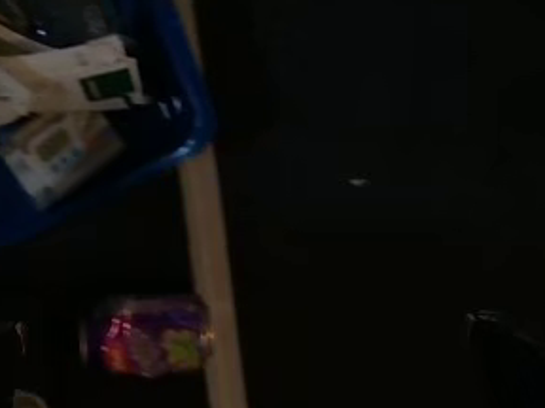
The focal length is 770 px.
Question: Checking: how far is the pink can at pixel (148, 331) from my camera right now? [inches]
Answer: Approx. 21.1 inches

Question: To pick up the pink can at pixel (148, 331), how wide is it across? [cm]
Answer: Approx. 5.6 centimeters

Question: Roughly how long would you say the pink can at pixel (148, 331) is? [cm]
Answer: Approx. 9.2 centimeters

